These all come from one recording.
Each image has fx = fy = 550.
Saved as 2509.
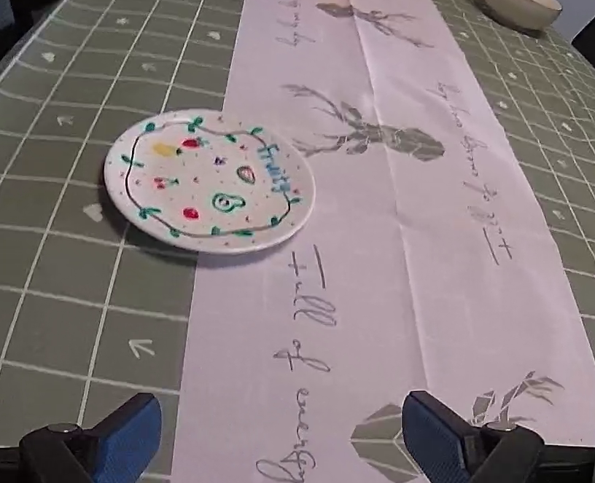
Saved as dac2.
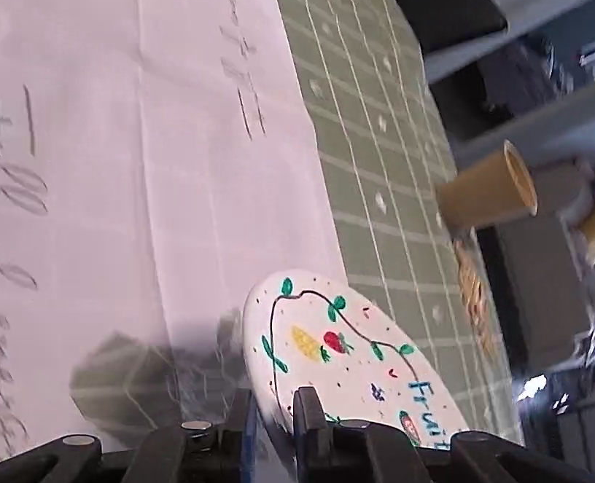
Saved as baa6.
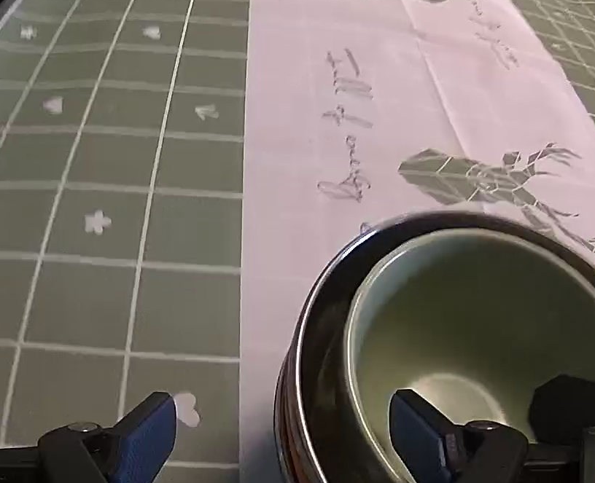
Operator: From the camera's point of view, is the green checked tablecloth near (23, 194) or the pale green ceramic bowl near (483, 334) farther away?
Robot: The green checked tablecloth is deeper.
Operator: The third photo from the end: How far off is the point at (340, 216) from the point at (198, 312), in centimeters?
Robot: It comes to 13.5 centimetres.
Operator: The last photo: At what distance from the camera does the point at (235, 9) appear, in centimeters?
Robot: It's roughly 41.7 centimetres from the lens.
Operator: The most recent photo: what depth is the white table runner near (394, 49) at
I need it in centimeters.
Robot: Depth: 41.4 centimetres.
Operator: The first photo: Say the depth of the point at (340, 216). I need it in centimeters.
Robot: Close to 39.0 centimetres.
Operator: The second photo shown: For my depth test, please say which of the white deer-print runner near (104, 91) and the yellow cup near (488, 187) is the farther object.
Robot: The yellow cup is further.
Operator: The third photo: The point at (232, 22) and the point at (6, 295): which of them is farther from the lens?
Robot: The point at (232, 22) is further away.
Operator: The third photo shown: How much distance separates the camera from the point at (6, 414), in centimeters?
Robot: 19.2 centimetres.
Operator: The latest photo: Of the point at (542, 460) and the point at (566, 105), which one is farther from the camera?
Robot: It's the point at (566, 105).
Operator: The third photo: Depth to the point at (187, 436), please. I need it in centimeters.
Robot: Roughly 20.3 centimetres.
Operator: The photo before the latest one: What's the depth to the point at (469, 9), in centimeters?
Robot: Around 69.0 centimetres.
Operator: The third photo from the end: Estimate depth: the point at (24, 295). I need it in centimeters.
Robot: That's 28.2 centimetres.
